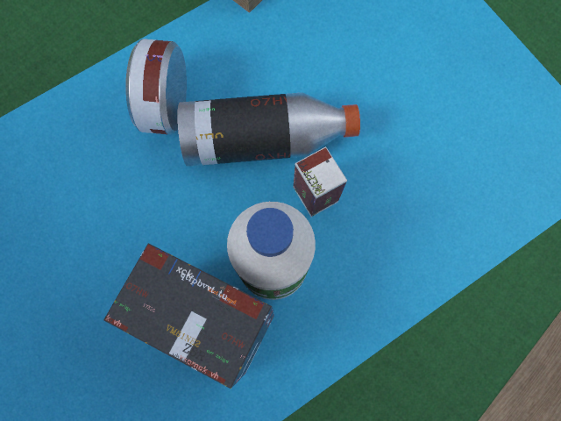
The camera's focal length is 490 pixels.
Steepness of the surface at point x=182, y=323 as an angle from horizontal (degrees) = 0
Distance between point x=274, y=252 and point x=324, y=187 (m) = 0.12
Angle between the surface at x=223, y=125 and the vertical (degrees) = 75
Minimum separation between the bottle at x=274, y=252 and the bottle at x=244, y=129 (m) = 0.06
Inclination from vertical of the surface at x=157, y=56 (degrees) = 79
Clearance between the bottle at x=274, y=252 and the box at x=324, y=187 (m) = 0.03
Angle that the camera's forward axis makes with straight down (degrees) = 15
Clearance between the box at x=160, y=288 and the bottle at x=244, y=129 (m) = 0.09
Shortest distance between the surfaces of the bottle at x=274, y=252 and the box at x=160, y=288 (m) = 0.01
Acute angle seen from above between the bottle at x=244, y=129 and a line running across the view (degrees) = 5
